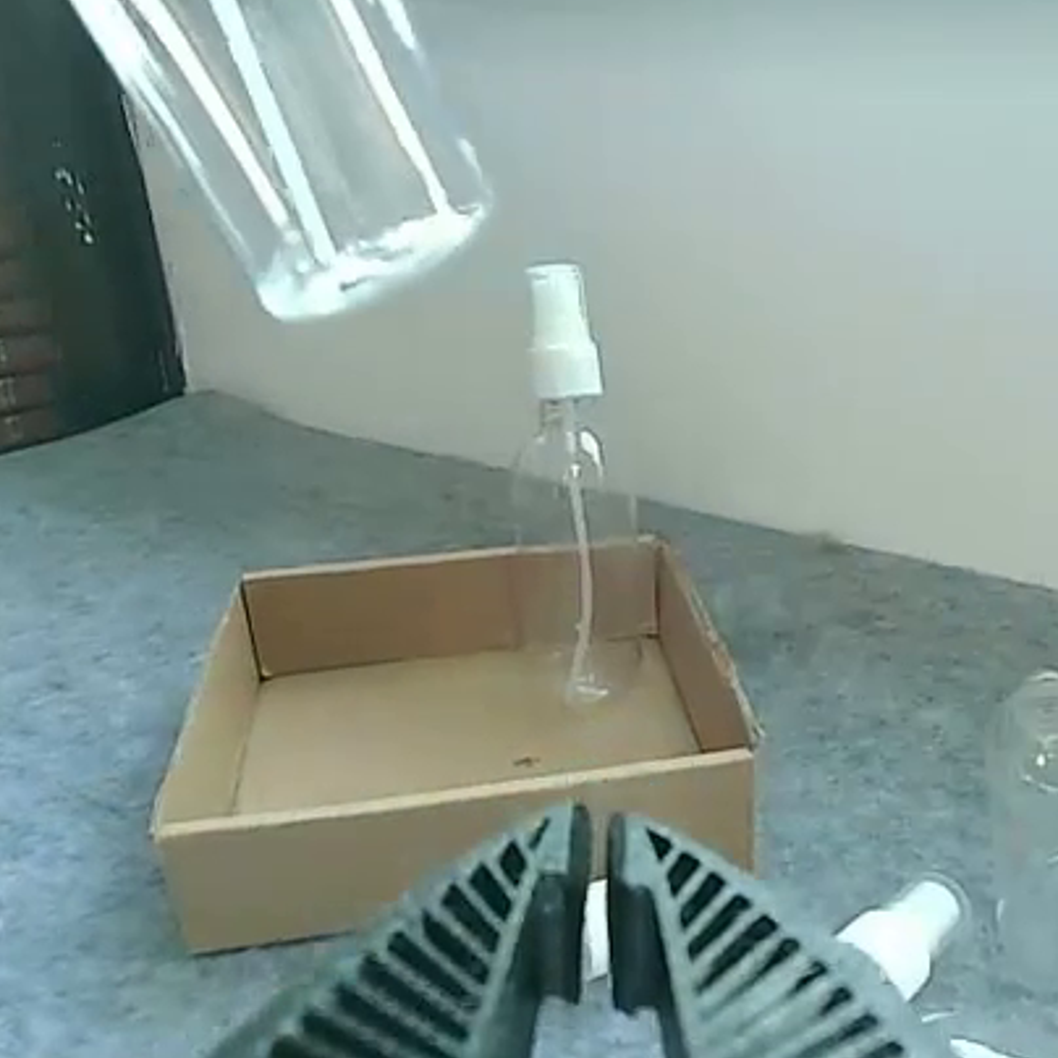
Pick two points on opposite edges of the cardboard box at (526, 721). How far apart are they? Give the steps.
Actual size ≈ 15.6 cm
Endpoints: (167, 771), (741, 692)
Size in pixels = √((741 − 167)² + (771 − 692)²) = 579 px
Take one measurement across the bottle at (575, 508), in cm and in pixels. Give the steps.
Actual size ≈ 14.6 cm
Endpoints: (568, 264), (582, 704)
Size in pixels = √((582 − 568)² + (704 − 264)²) = 440 px
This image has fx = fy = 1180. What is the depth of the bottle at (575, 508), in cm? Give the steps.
Depth = focal length × actual size / size in pixels = 1180 × 14.6 / 440 = 39.2 cm
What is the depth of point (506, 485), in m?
0.59
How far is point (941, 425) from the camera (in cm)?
47.6
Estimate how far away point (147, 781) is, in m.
0.38
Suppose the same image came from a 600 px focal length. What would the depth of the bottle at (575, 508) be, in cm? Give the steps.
Depth = focal length × actual size / size in pixels = 600 × 14.6 / 440 = 19.9 cm
